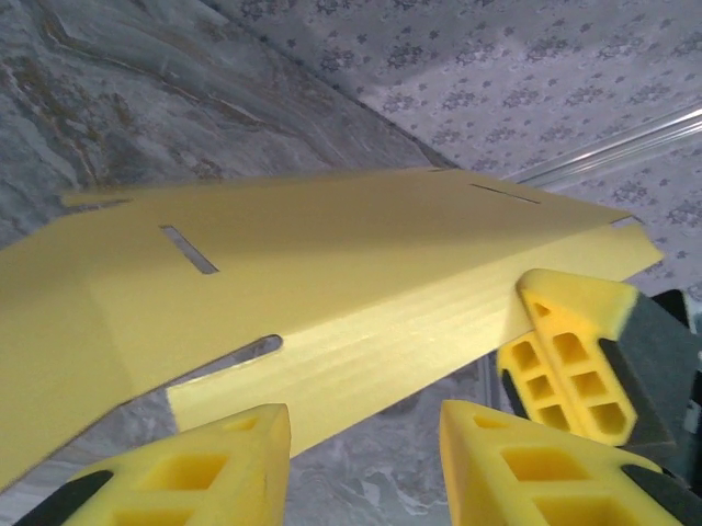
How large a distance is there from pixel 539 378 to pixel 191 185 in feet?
1.17

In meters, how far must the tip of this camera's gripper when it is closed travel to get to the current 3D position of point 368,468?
0.43

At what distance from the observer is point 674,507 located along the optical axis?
5.3 centimetres

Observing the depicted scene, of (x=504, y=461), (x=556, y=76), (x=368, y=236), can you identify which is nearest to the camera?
(x=504, y=461)

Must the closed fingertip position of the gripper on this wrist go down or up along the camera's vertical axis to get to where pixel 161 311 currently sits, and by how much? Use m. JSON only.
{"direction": "up", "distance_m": 0.022}

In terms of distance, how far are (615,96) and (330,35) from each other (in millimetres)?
407

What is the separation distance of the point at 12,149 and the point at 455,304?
0.35 meters

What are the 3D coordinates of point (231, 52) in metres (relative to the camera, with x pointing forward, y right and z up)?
(0.481, -0.140, 0.238)

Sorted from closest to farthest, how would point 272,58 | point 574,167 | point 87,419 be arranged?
point 87,419 → point 272,58 → point 574,167

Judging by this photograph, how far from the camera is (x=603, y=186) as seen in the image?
0.70 metres

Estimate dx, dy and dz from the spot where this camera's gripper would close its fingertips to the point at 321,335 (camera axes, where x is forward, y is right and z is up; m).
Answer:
(0.023, -0.011, 0.016)

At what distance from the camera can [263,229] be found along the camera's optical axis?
0.565 ft

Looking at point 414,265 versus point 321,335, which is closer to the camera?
point 321,335

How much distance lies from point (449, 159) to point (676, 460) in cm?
67.8

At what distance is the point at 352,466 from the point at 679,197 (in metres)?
0.59

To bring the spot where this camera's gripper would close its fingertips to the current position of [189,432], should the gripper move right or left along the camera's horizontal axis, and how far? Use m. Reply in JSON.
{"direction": "left", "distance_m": 0.031}

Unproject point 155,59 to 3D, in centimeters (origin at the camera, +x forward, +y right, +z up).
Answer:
(41.5, -19.6, 19.9)

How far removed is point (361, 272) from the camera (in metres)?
0.14

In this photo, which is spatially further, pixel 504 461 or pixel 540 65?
pixel 540 65

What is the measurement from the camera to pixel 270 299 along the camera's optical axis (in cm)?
12.4

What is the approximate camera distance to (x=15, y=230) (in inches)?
12.20

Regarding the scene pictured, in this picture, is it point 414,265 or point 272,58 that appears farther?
point 272,58

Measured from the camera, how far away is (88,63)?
37.1cm

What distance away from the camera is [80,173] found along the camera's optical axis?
34.7 centimetres

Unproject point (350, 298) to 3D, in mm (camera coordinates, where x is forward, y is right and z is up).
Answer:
(130, -2, -10)

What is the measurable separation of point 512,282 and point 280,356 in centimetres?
9.9

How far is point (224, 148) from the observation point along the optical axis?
1.466 feet
